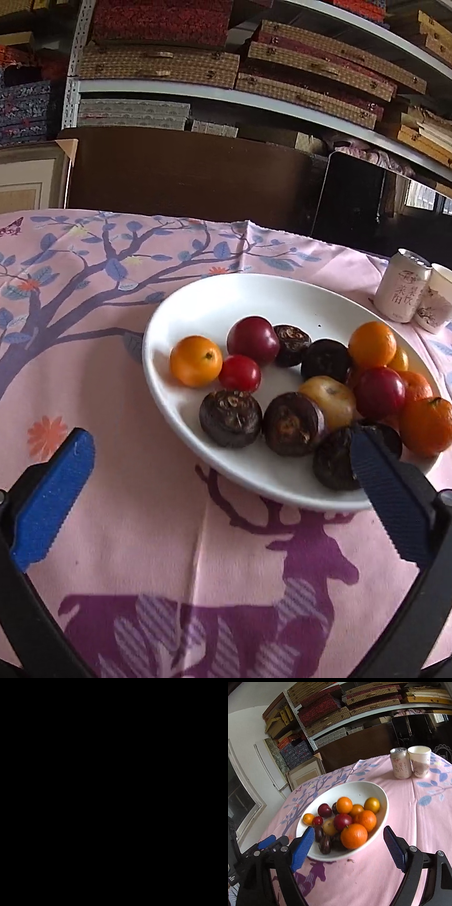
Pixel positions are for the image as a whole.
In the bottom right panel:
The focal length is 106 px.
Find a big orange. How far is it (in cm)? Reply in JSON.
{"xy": [353, 836], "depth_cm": 15.6}
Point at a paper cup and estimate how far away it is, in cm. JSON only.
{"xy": [420, 761], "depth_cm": 23.1}
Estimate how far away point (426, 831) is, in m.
0.154
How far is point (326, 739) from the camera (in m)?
1.066
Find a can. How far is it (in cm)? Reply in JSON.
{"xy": [400, 762], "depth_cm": 27.0}
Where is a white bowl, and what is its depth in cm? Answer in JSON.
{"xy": [358, 789], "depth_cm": 32.8}
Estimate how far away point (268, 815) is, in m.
1.071
